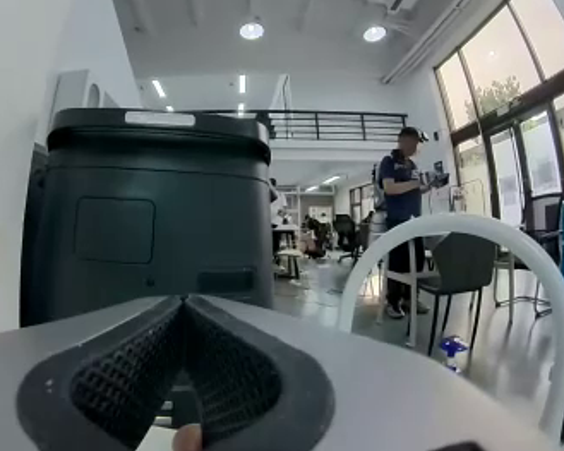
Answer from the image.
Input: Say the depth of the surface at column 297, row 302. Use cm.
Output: 306 cm
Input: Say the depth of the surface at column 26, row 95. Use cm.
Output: 26 cm
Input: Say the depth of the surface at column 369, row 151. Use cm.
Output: 629 cm
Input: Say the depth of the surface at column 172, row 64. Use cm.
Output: 536 cm
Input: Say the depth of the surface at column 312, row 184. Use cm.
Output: 707 cm
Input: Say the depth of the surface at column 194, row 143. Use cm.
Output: 47 cm
